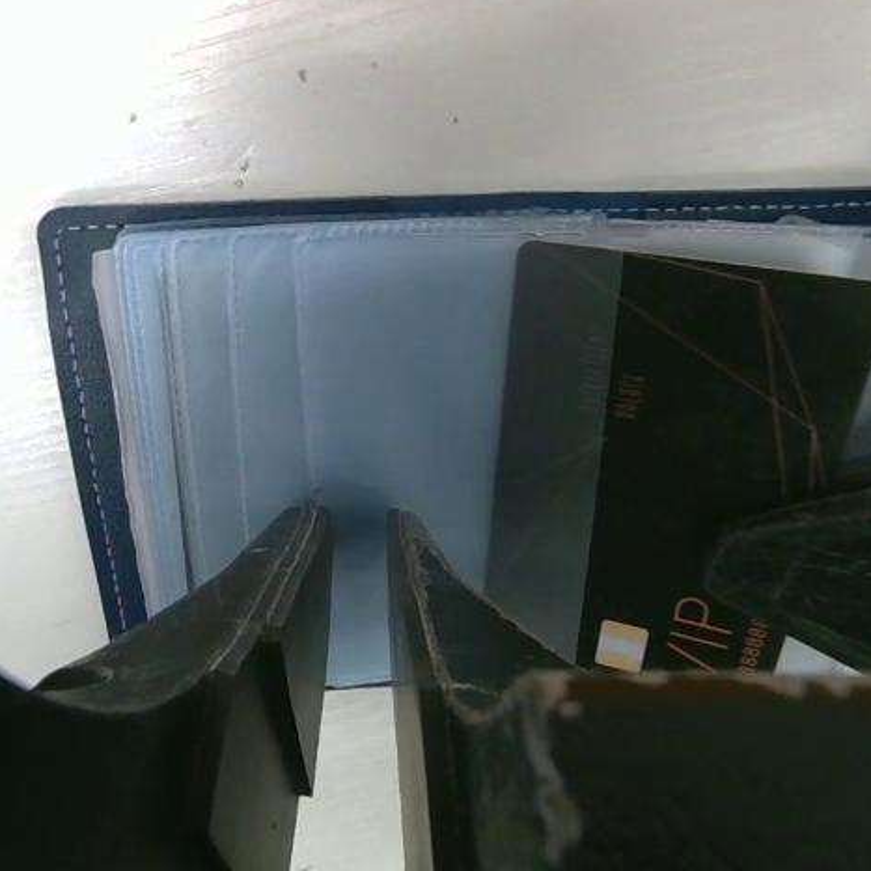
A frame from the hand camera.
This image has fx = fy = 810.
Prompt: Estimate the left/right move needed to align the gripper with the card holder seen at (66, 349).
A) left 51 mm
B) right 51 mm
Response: A) left 51 mm

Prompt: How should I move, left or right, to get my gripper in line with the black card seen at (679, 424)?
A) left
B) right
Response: B) right

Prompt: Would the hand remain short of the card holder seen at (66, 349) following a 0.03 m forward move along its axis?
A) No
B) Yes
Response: A) No

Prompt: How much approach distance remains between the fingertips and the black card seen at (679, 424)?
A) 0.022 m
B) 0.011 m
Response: B) 0.011 m

